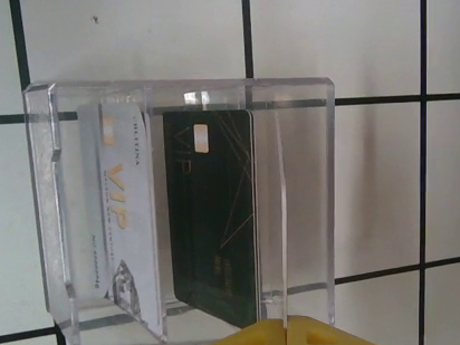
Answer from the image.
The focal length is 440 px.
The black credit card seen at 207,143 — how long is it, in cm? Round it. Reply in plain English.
The longest side of the black credit card seen at 207,143 is approximately 8cm.
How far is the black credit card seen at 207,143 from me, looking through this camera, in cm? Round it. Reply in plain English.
The black credit card seen at 207,143 is at a depth of 17cm.
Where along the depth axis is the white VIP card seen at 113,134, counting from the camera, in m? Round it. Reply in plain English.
Seen from the camera, the white VIP card seen at 113,134 lies at a depth of 0.17m.
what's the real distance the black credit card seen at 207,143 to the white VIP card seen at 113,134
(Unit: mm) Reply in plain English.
Measured point to point, the black credit card seen at 207,143 and the white VIP card seen at 113,134 are 37mm apart.
